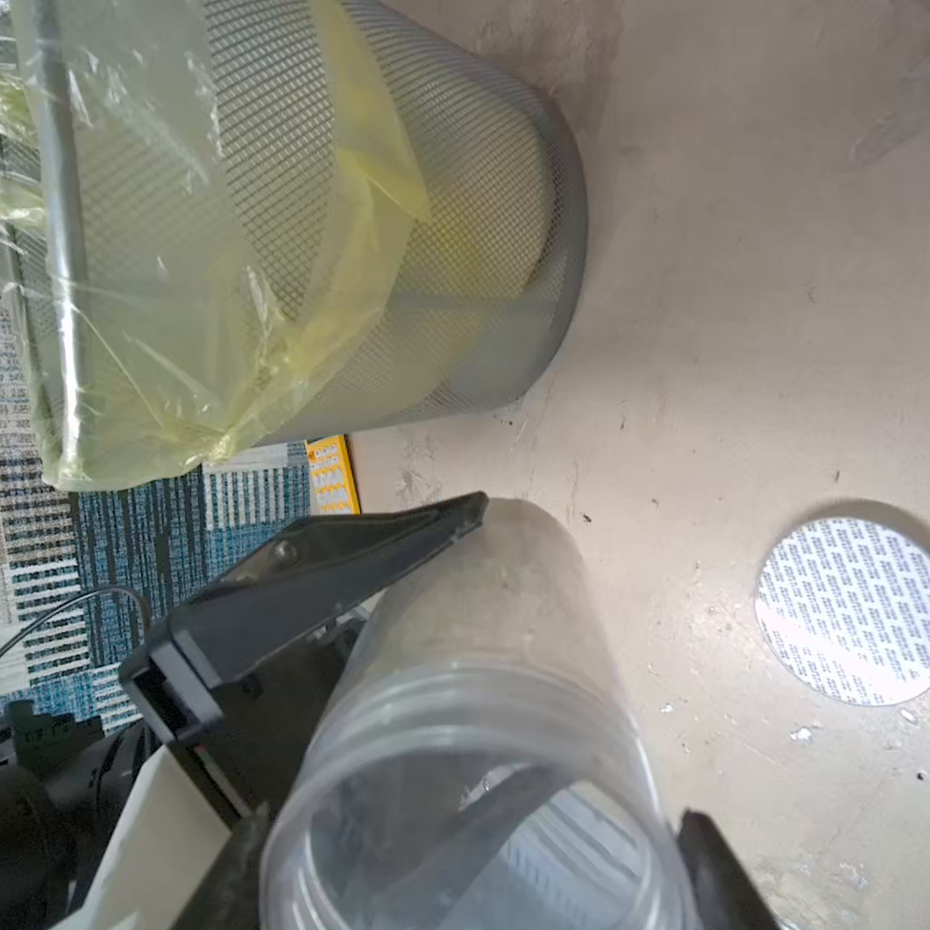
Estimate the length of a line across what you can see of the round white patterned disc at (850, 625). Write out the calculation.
Physical size ≈ 8.4 cm
Edges: (818, 691), (897, 532)
Size in the image = √((897 − 818)² + (691 − 532)²) = 178 px
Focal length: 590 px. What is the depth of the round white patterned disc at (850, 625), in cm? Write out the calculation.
Depth = focal length × physical size / size in the image = 590 × 8.4 / 178 = 27.8 cm
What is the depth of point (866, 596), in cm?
27.5
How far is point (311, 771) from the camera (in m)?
0.086
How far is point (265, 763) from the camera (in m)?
0.159
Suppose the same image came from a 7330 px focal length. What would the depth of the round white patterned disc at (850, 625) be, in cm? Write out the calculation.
Depth = focal length × physical size / size in the image = 7330 × 8.4 / 178 = 345.9 cm
